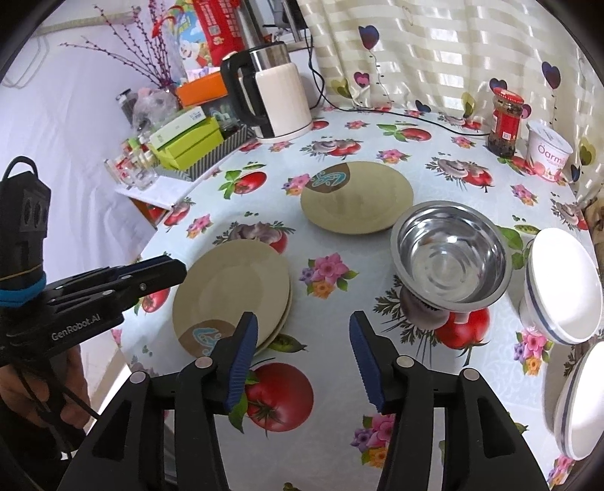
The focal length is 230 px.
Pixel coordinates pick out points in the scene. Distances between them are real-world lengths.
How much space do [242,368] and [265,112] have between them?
0.502 m

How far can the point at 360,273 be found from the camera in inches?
9.34

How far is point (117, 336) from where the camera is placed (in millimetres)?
272

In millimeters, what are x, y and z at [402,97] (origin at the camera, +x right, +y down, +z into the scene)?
(254, -400, 439)

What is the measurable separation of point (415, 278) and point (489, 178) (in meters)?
0.251

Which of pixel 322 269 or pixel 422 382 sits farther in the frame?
pixel 322 269

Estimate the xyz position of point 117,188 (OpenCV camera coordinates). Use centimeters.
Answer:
(-83.1, -31.1, 77.8)

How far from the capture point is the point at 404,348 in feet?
0.592

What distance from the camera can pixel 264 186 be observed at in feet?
1.256

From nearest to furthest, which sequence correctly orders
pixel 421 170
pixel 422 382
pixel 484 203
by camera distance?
pixel 422 382, pixel 484 203, pixel 421 170

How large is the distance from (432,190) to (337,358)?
0.256m

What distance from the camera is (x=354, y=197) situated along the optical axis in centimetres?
30.1

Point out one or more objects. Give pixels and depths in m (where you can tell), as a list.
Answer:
- white blue-rimmed bowl [563, 287]
- shiny steel bowl [451, 257]: 0.216 m

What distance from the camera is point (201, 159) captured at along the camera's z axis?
48.1 centimetres

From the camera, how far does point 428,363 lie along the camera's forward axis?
0.540ft

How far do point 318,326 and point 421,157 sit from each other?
12.77 inches

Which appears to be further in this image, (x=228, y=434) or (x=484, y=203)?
(x=484, y=203)

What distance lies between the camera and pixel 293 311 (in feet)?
0.760
